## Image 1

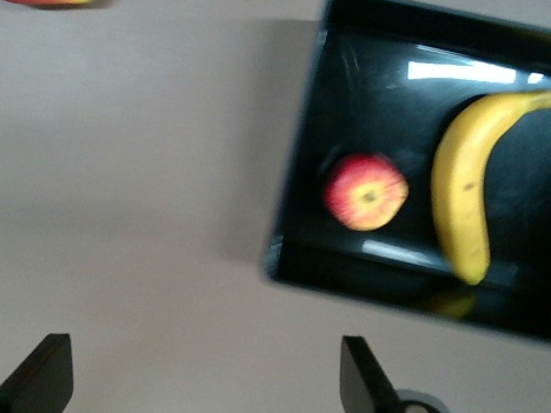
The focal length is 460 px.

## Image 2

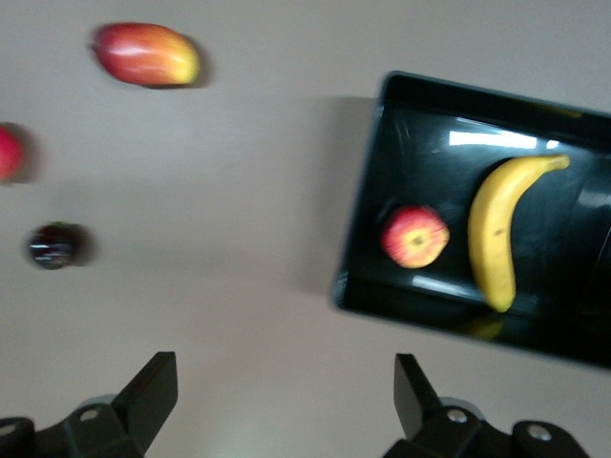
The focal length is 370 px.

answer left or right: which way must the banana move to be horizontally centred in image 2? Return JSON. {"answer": "left"}
